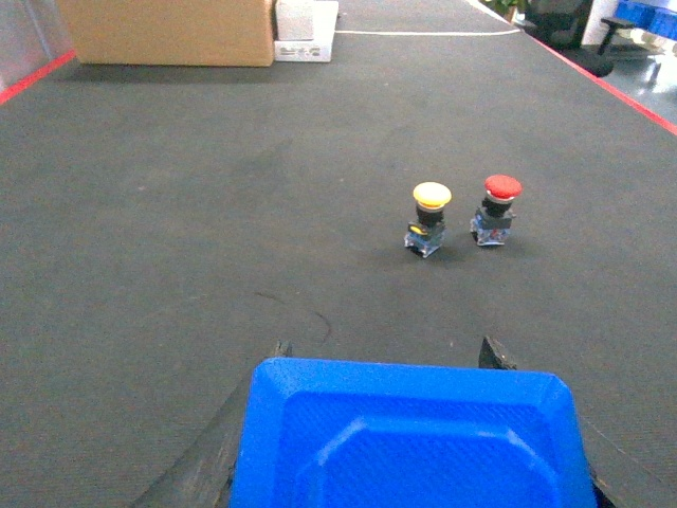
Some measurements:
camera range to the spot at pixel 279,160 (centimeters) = 67.2
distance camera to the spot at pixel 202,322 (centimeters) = 41.5
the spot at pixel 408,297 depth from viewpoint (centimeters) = 44.2
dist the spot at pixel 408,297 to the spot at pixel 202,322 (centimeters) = 20.7
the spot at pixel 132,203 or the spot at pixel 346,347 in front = spot at pixel 346,347
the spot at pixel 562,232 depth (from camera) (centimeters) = 53.6
